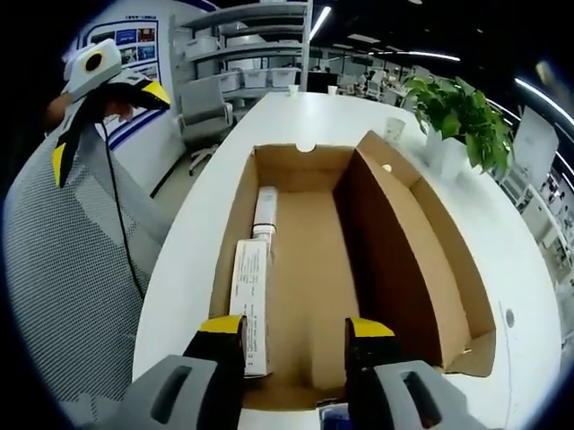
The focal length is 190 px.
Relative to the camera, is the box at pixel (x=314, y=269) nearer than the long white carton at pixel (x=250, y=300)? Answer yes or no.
No
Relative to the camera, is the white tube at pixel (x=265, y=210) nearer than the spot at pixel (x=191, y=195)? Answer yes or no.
Yes
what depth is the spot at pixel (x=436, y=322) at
9.6 cm
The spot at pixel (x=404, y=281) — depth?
14.2 cm
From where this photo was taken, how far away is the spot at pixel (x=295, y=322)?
17.8 cm
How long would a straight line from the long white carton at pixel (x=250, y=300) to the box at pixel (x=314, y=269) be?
10.5 cm
